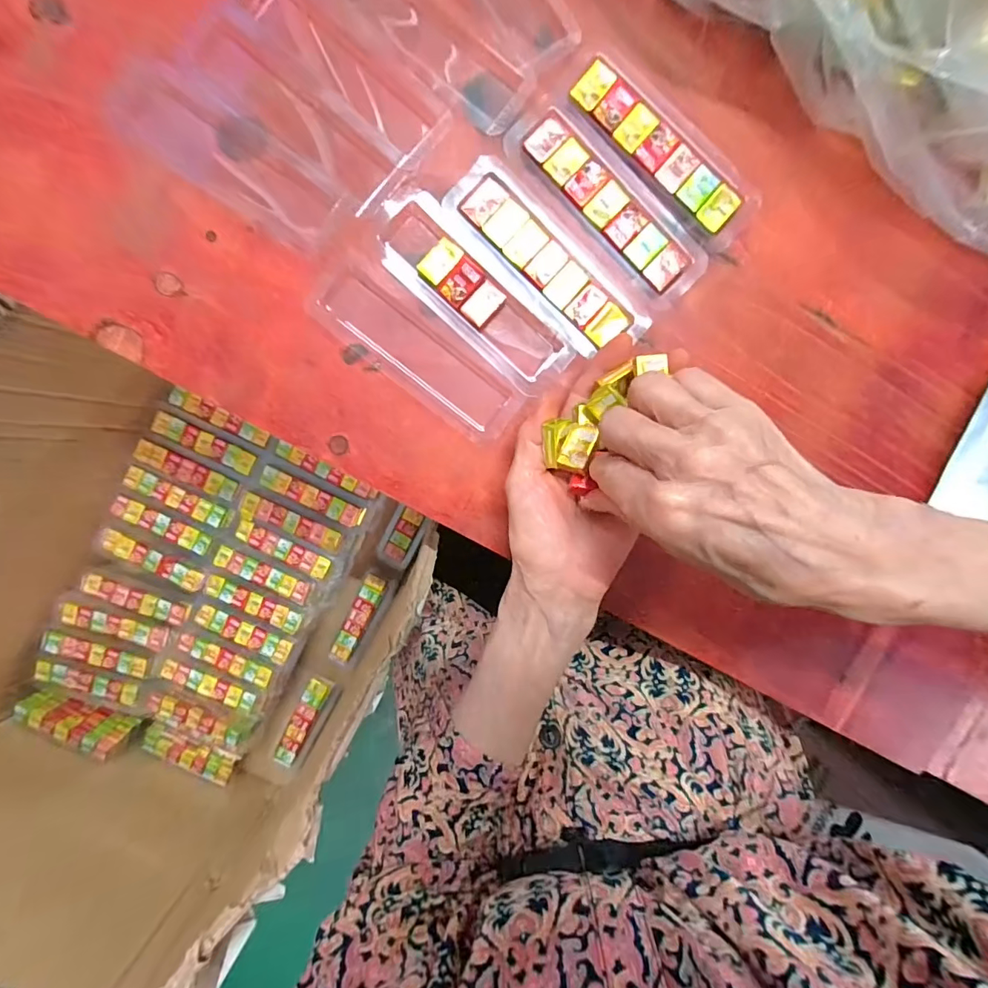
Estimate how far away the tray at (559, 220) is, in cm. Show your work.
Opposite edges: (388, 377), (665, 101)
Physical span ≈ 23.4 cm
Span in the image = √((665 − 388)² + (377 − 101)²) = 391 px
Focal length ≈ 460 px
Depth = focal length × physical span / span in the image = 460 × 23.4 / 391 = 27.5 cm
